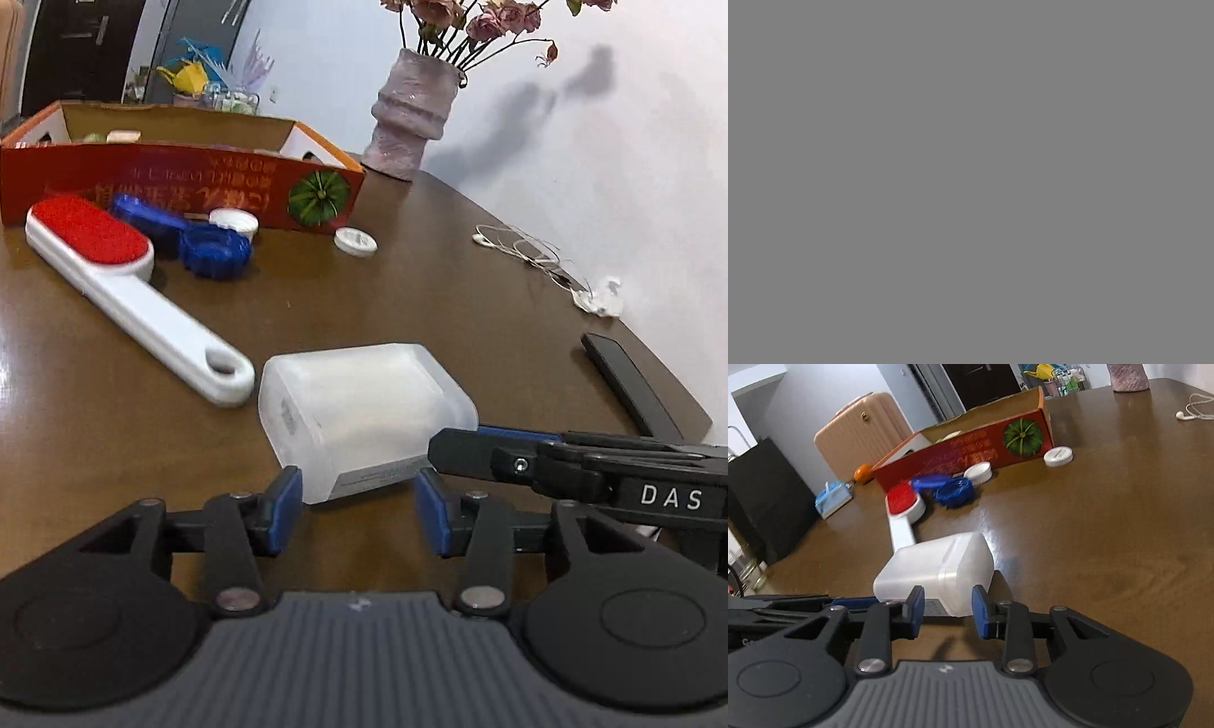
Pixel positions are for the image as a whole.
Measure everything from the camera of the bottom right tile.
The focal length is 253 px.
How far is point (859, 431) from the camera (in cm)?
71.0
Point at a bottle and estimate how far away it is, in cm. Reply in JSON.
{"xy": [936, 576], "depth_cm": 14.7}
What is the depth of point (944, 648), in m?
0.171
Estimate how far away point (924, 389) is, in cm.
346.6
